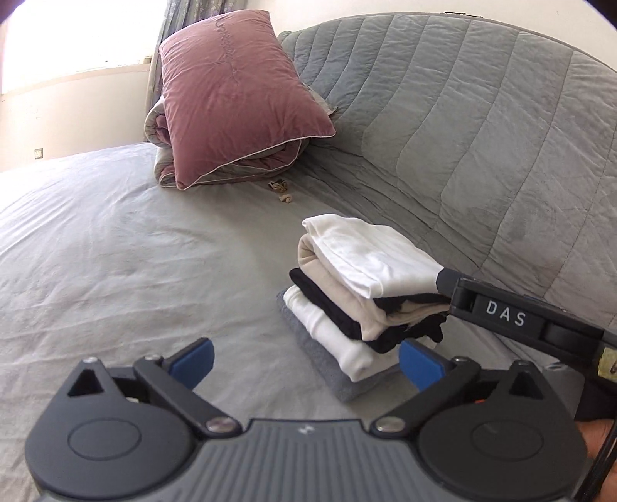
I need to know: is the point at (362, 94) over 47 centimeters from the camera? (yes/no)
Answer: yes
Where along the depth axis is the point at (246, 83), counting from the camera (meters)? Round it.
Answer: 0.57 meters
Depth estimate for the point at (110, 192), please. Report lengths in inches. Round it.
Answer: 27 inches
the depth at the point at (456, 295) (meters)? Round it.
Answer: 0.13 meters
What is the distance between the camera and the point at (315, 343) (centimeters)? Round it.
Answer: 37 centimeters
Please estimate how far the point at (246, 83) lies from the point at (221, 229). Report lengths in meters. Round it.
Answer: 0.36 meters
